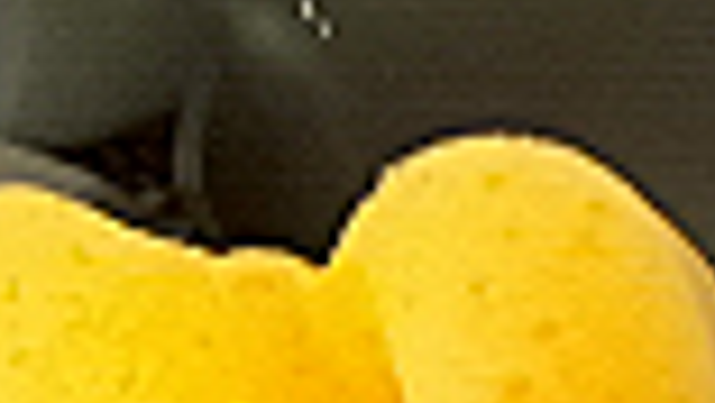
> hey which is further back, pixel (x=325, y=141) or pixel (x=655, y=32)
Pixel (x=325, y=141)
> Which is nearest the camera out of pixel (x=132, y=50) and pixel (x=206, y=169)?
Pixel (x=206, y=169)
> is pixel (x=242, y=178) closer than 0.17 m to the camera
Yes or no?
No
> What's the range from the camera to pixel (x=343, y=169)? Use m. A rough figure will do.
0.28 m
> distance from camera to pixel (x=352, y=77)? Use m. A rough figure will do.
0.27 m
